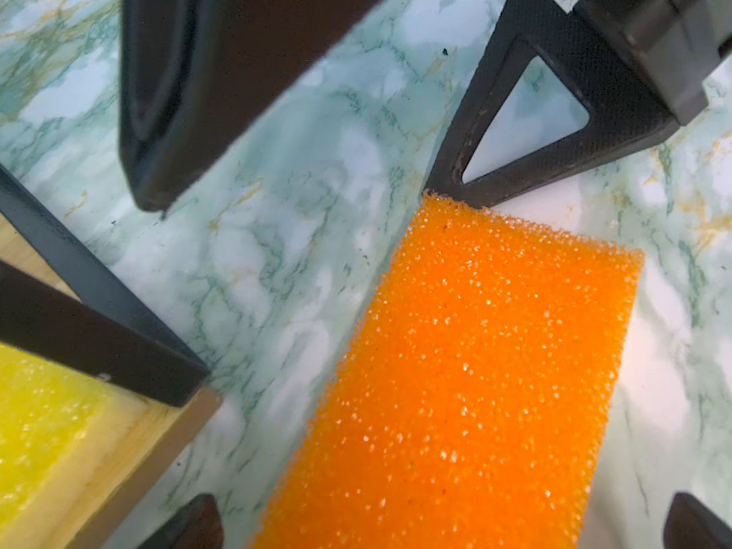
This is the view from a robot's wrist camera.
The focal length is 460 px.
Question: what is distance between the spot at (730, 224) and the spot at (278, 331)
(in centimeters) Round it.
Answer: Estimated: 15 centimeters.

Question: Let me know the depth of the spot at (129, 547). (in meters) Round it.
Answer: 0.14 meters or so.

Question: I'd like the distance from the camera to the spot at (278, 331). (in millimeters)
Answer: The spot at (278, 331) sits about 161 millimeters away.

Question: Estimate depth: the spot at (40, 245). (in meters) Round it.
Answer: Depth: 0.19 meters.

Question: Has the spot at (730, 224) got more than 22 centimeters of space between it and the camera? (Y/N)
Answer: N

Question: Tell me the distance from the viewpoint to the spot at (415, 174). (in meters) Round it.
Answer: I'd say 0.18 meters.

